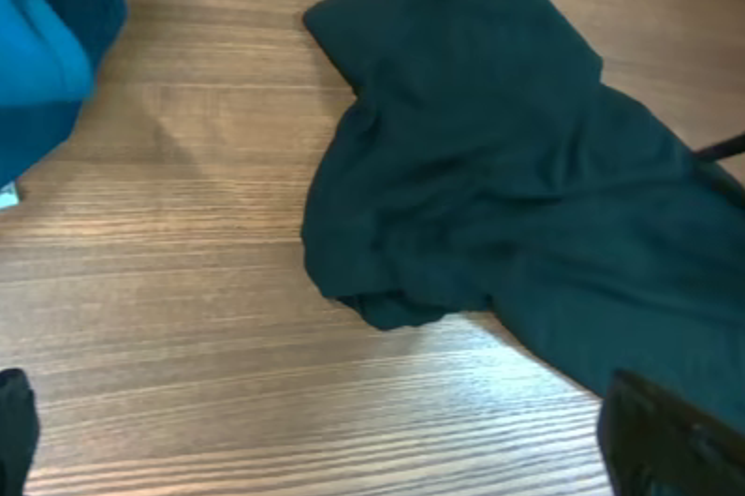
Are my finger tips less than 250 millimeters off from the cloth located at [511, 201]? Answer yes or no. No.
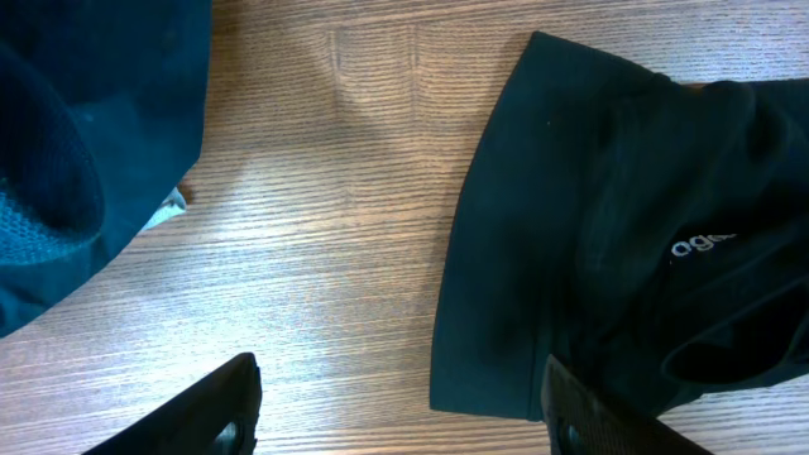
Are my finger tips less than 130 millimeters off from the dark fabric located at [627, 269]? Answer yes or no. No.
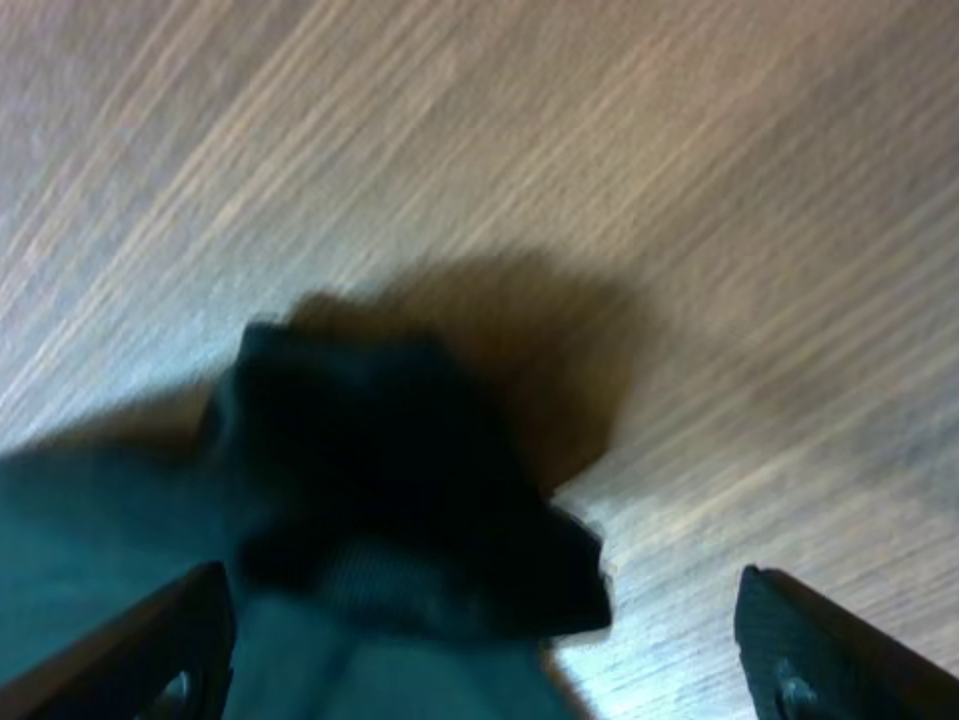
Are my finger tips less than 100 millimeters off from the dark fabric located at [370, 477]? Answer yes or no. Yes.
